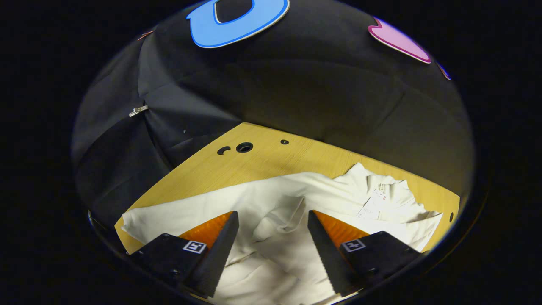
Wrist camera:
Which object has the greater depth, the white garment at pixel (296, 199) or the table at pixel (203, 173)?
the table
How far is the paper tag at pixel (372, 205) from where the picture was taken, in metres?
0.202 metres
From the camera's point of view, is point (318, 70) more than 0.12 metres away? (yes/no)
yes
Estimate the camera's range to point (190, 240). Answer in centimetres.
7.3 centimetres
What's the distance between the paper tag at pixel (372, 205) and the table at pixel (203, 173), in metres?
0.432 metres
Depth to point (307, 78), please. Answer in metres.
0.224 metres
